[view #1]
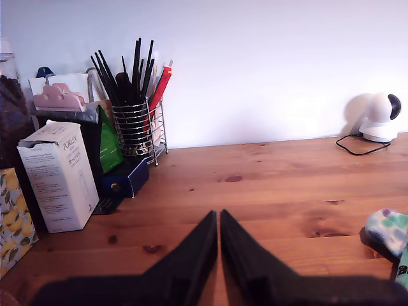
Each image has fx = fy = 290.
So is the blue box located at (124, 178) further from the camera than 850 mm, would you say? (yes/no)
No.

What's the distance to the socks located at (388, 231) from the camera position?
Looks like 363 mm.

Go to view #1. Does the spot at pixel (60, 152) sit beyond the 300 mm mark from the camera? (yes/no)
Yes.

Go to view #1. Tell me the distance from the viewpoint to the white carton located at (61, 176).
441 mm.

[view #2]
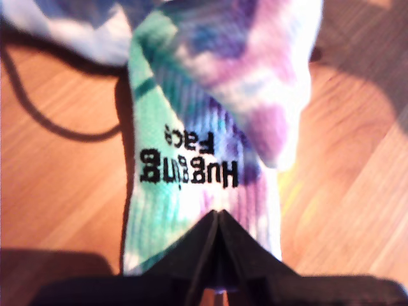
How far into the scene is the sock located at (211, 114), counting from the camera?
The depth is 120 mm.

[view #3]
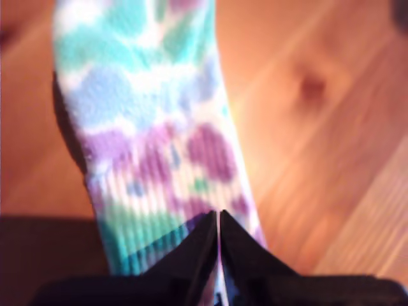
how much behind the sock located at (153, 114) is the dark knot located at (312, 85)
36 mm farther.

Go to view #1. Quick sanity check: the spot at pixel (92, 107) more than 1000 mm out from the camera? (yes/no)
No.

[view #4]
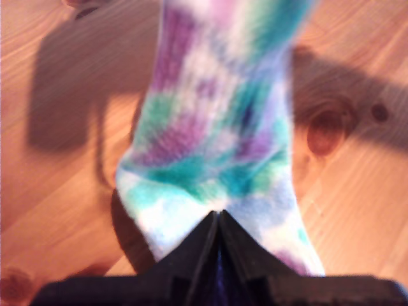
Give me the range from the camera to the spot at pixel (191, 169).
The depth is 140 mm.

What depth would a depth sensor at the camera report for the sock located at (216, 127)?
That's 145 mm.

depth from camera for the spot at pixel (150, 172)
Maybe 139 mm.

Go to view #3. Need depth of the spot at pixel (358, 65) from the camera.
That's 178 mm.

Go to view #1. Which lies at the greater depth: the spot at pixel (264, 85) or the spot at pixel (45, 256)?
The spot at pixel (264, 85) lies farther out.

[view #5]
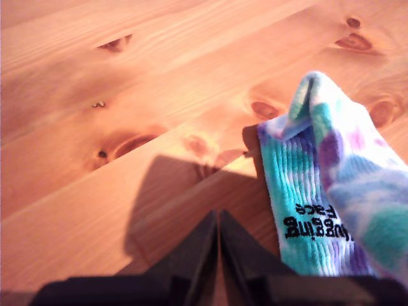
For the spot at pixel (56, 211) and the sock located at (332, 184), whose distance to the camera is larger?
The more distant is the spot at pixel (56, 211).

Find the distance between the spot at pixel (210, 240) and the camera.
Roughly 102 mm.

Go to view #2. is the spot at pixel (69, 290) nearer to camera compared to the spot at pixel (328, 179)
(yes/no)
Yes.

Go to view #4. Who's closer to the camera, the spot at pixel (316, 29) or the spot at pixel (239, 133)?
The spot at pixel (239, 133) is nearer the lens.

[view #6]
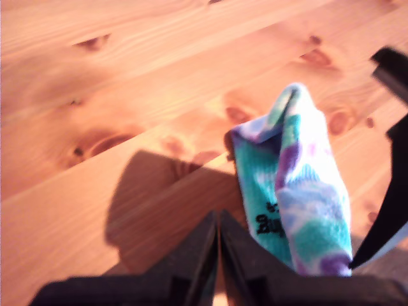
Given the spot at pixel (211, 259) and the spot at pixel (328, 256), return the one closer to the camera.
The spot at pixel (211, 259) is closer to the camera.

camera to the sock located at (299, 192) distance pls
Looks like 193 mm.

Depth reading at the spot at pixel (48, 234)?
Roughly 183 mm from the viewpoint.

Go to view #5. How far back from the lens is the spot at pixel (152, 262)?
Around 191 mm.

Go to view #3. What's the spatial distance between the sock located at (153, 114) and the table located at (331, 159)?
Roughly 106 mm in a straight line.

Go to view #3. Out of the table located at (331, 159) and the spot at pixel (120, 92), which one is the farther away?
The table located at (331, 159) is further away.

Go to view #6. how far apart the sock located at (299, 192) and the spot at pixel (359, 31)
~278 mm

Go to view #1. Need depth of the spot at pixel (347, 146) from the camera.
The camera is 714 mm from the spot at pixel (347, 146).

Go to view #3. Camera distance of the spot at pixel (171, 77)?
I'd say 139 mm.

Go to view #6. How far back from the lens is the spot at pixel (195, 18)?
289 mm.

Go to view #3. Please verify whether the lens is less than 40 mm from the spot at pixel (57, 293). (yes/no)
No.

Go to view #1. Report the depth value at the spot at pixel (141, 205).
It's 547 mm away.

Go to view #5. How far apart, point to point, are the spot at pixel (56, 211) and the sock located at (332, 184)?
Roughly 174 mm.

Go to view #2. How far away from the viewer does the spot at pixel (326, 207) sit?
The depth is 139 mm.

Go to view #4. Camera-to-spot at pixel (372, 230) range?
Maybe 145 mm.

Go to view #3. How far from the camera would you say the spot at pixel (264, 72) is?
Roughly 163 mm.

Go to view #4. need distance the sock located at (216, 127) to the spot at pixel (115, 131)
approx 58 mm

